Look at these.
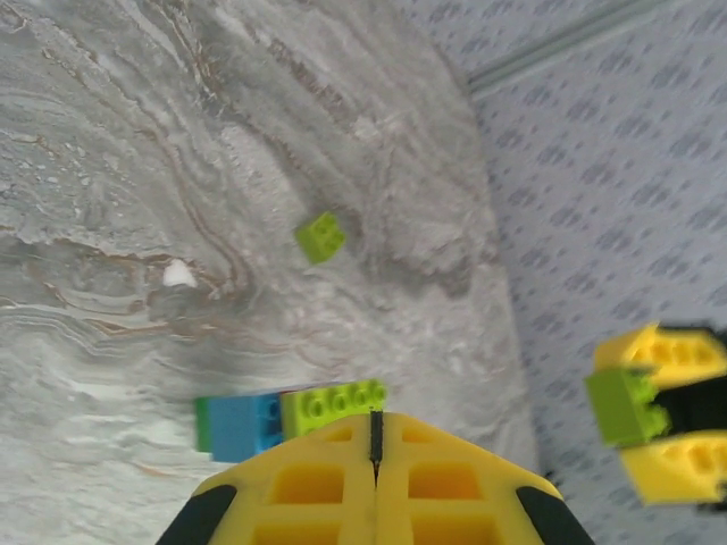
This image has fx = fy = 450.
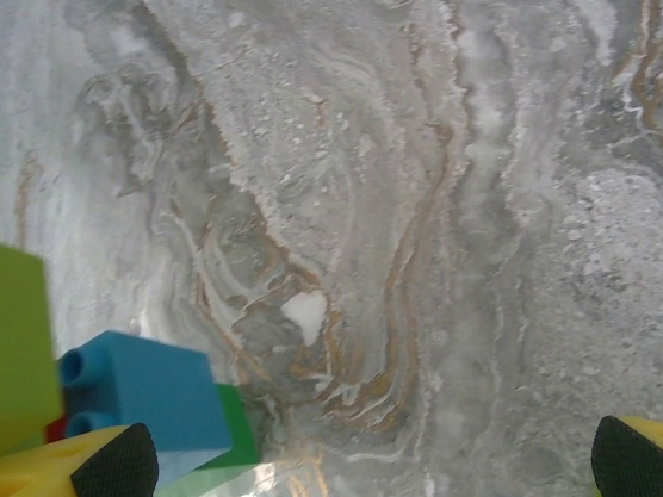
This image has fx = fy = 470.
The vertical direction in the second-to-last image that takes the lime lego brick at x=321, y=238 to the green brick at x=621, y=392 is down.
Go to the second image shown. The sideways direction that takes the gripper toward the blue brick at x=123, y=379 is left.
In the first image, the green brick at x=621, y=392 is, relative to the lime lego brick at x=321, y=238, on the right.
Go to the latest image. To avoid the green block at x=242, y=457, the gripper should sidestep right.
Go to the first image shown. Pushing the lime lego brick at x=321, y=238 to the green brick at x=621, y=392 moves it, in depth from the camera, closer
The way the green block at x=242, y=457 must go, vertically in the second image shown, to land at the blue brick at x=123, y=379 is up.
